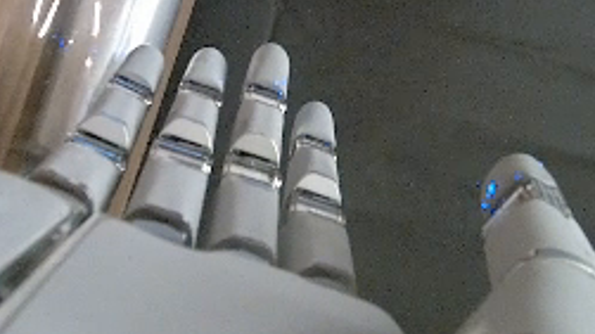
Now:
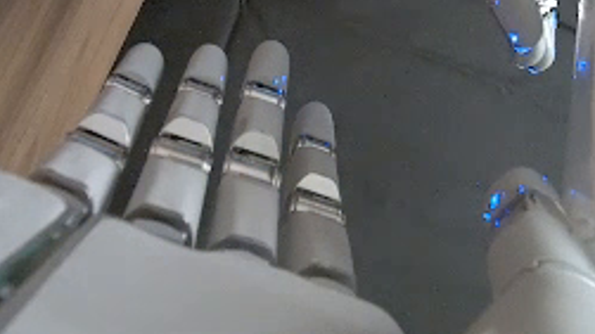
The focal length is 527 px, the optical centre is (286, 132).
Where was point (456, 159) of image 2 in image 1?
[494, 128]
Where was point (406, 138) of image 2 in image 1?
[445, 114]
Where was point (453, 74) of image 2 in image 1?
[484, 48]
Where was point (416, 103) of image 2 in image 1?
[451, 79]
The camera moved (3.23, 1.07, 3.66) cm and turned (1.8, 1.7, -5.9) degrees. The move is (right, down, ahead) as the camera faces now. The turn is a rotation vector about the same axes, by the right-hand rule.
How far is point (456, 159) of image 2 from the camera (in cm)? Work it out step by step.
Same point in image 1: (494, 128)
Lens distortion: small
With the camera's turn undone = (494, 128) rotated by (-1.8, -1.7, 5.9) degrees = (475, 165)
Disparity in x = 475 − 456 = 19 px
Pixels from centre = 475 − 286 = 189 px
Depth = (focal length × move right − pixels from centre × move ahead) / disparity = (527 × 3.23 − 189 × 3.66) / 19 = (1702.21 − 691.74) / 19 = 1010.47 / 19 = 53.2 cm
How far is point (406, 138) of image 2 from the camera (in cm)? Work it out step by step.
Same point in image 1: (445, 114)
Lens distortion: small
With the camera's turn undone = (445, 114) rotated by (-1.8, -1.7, 5.9) degrees = (428, 146)
Disparity in x = 428 − 406 = 22 px
Pixels from centre = 428 − 286 = 142 px
Depth = (focal length × move right − pixels from centre × move ahead) / disparity = (527 × 3.23 − 142 × 3.66) / 22 = (1702.21 − 519.72) / 22 = 1182.49 / 22 = 53.7 cm
